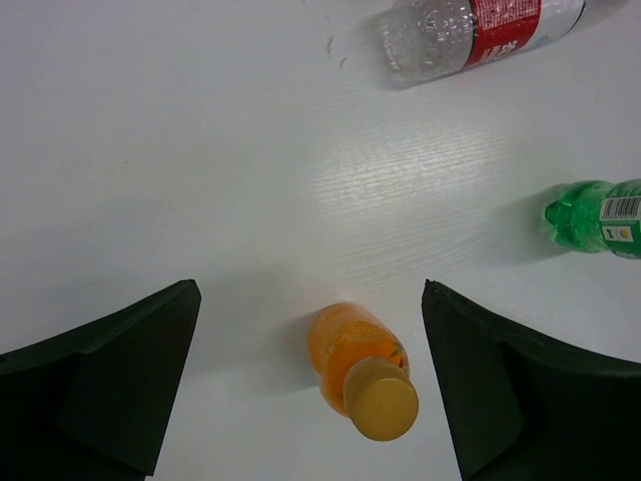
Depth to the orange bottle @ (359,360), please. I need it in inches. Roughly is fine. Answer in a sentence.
The range from the camera to the orange bottle @ (359,360) is 9 in.

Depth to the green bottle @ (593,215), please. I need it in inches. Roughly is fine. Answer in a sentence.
The range from the camera to the green bottle @ (593,215) is 11 in.

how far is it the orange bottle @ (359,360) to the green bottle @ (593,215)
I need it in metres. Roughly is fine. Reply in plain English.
Straight-line distance, the orange bottle @ (359,360) to the green bottle @ (593,215): 0.21 m.

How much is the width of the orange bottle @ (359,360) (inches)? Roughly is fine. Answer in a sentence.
The span of the orange bottle @ (359,360) from edge to edge is 2 in.

